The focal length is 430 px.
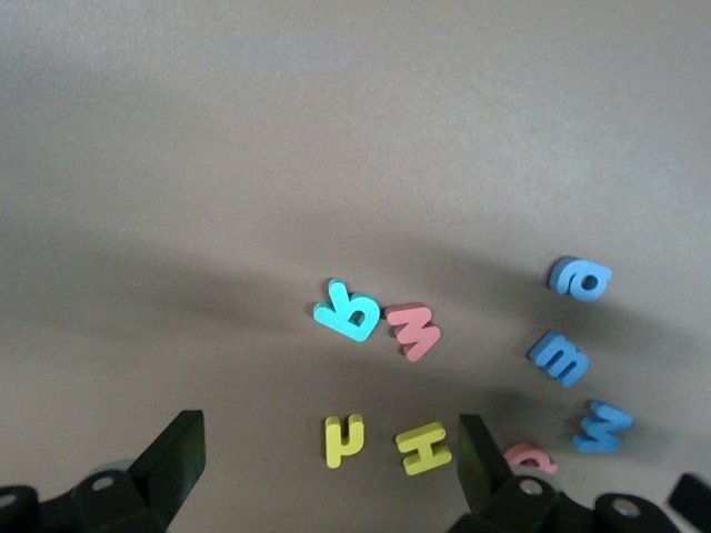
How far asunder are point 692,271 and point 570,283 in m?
0.092

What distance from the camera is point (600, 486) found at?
0.326 m

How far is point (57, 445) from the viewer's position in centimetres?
24.5

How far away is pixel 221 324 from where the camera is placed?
23.7cm

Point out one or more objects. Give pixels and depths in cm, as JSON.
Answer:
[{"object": "hooked yellow letter", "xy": [341, 441], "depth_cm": 27.0}]

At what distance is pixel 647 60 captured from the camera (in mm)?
227

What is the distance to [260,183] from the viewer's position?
21.7 centimetres

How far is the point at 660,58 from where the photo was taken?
0.748 feet

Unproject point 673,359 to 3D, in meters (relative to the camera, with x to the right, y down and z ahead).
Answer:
(0.219, 0.061, 0.296)

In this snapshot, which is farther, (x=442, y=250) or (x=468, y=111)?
(x=442, y=250)

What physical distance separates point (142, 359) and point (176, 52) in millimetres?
158

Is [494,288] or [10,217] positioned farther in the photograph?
[494,288]

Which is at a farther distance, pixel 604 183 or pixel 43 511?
pixel 604 183

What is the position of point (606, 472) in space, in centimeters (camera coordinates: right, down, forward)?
(18.7, 15.2, 32.2)

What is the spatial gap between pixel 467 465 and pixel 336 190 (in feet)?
0.471

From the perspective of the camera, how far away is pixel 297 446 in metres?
0.271

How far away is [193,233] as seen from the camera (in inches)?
8.62

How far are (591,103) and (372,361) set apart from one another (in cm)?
18.8
